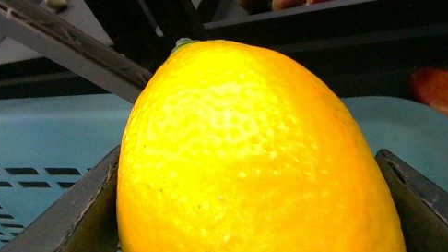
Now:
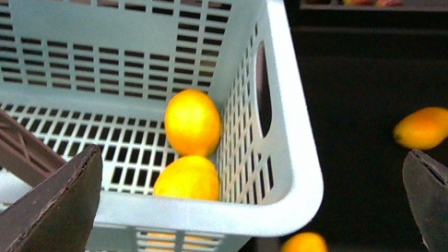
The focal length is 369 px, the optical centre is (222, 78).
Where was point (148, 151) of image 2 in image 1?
out of view
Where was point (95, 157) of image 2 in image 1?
on the gripper
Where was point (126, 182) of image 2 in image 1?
out of view
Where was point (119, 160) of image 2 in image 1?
out of view
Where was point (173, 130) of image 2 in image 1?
out of view
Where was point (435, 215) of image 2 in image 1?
on the gripper
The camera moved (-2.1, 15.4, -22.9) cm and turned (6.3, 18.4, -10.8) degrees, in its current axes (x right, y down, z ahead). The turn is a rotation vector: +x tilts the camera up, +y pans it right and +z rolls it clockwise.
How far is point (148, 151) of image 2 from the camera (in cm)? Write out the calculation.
In image 1: out of view, so can't triangulate
Depth by eye ~ 43.9 cm
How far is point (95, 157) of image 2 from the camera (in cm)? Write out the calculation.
In image 1: it moves with the camera, so can't triangulate
Depth by eye ~ 9.4 cm
